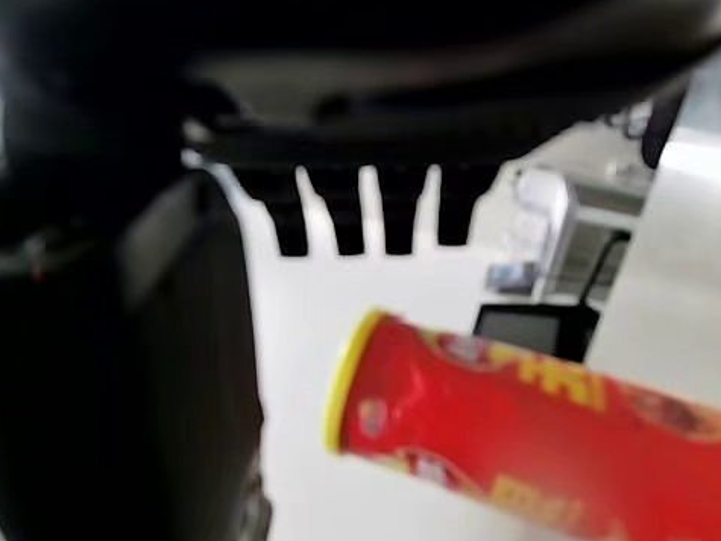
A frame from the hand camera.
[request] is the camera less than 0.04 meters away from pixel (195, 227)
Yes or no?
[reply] No.
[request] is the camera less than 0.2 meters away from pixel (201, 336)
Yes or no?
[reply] Yes.
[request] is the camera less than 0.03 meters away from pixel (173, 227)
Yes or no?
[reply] No.
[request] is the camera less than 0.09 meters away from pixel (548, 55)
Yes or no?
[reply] Yes.
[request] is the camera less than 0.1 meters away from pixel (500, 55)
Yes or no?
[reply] Yes.
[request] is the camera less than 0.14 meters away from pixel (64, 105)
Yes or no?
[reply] Yes.
